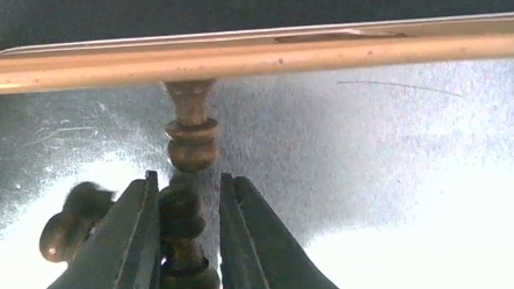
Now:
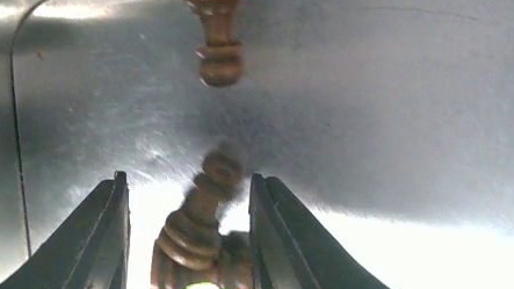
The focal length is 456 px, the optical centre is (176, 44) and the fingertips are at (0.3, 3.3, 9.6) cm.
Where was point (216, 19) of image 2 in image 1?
[188, 99]
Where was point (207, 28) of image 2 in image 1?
[177, 109]
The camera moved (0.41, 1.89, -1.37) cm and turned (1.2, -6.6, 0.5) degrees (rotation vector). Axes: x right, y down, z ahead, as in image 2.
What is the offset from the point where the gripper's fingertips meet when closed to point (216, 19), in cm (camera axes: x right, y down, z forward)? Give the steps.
In image 1: (188, 99)
Lens distortion: small
With the camera's turn undone = (188, 99) rotated by (-1.2, 6.6, -0.5) degrees = (242, 109)
Shift in y = 109 - 19 = 90 px
Pixels from centre = 109 - 44 = 65 px
Depth = (focal length * move down - pixels from centre * move ahead) / shift = (456 * 1.89 - 65 * (-1.37)) / 90 = (861.84 - (-89.05)) / 90 = 950.89 / 90 = 10.6 cm
Right of the camera = (x - centre x) * depth / focal length = (216 - 176) * 10.6 / 456 = 0.9 cm
Down from the camera = (y - centre y) * depth / focal length = (19 - 44) * 10.6 / 456 = -0.6 cm
From the fingertips = (right, down, depth) - fingertips = (0.9, -0.6, 10.6) - (0.3, 3.3, 9.6) = (0.6, -3.9, 1.0) cm
Between the fingers? no
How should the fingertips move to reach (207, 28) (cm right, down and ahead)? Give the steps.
In image 1: (177, 109)
Lens distortion: small
With the camera's turn undone = (177, 109) rotated by (-1.2, 6.6, -0.5) degrees = (230, 119)
Shift in y = 119 - 28 = 91 px
Pixels from centre = 119 - 44 = 75 px
Depth = (focal length * move down - pixels from centre * move ahead) / shift = (456 * 1.89 - 75 * (-1.37)) / 91 = (861.84 - (-102.75)) / 91 = 964.59 / 91 = 10.6 cm
Right of the camera = (x - centre x) * depth / focal length = (207 - 176) * 10.6 / 456 = 0.7 cm
Down from the camera = (y - centre y) * depth / focal length = (28 - 44) * 10.6 / 456 = -0.4 cm
From the fingertips = (right, down, depth) - fingertips = (0.7, -0.4, 10.6) - (0.3, 3.3, 9.6) = (0.4, -3.7, 1.0) cm
Between the fingers? no
